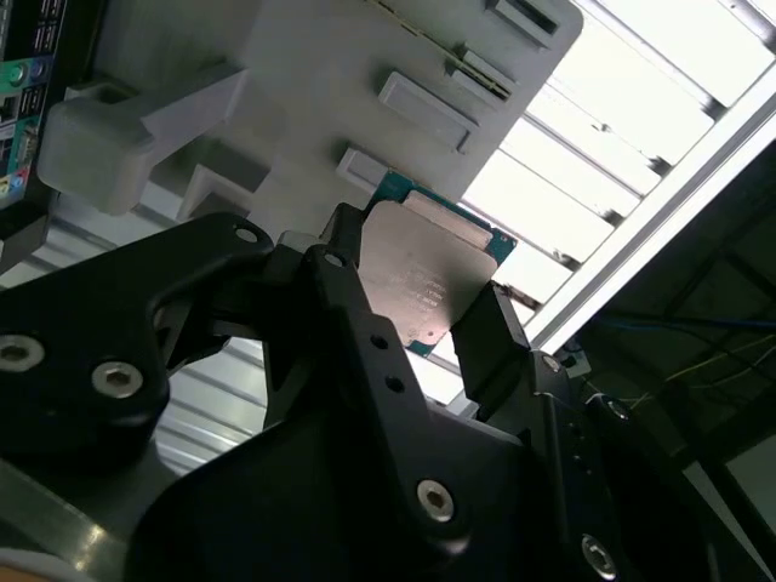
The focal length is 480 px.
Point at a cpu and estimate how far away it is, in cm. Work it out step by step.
Location: (427, 281)
Opposite edges: (364, 219), (471, 302)
Size in the image = √((471 − 364)² + (302 − 219)²) = 135 px
True size ≈ 4.2 cm
Distance from the camera = focal length × true size / size in the image = 480 × 4.2 / 135 = 14.9 cm
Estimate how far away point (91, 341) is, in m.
0.064
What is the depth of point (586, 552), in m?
0.065
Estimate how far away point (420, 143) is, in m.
0.278
